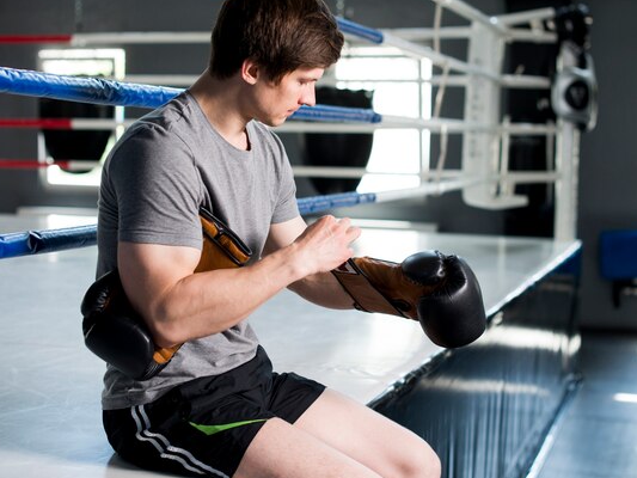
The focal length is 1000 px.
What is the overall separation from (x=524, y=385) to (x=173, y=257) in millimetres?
1986

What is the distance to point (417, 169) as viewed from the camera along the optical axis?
21.9 feet

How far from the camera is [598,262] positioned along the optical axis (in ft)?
20.2

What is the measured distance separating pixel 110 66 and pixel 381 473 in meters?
6.31

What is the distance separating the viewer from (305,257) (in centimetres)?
109

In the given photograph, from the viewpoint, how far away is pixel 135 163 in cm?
108

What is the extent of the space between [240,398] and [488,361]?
123 centimetres

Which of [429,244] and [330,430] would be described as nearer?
[330,430]

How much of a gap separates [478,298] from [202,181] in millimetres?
406

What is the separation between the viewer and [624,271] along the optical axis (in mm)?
5832

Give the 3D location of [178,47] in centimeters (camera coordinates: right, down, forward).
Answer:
(-97, -134, 694)

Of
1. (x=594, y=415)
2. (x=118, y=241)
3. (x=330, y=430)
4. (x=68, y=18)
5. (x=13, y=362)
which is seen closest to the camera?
(x=118, y=241)

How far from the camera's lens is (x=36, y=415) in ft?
4.48

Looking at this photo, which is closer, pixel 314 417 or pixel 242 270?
pixel 242 270

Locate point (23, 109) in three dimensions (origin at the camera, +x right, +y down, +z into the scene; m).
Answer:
(-2.22, -0.98, 7.47)

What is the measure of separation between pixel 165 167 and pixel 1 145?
6911 mm

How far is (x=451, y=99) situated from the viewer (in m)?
6.36

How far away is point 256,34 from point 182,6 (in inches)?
240

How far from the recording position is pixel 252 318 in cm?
220

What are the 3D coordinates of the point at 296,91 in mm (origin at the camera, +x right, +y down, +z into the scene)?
(-25, -171, 1156)

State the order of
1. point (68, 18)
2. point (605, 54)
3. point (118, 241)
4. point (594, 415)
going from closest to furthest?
1. point (118, 241)
2. point (594, 415)
3. point (605, 54)
4. point (68, 18)

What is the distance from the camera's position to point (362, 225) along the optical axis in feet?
18.8
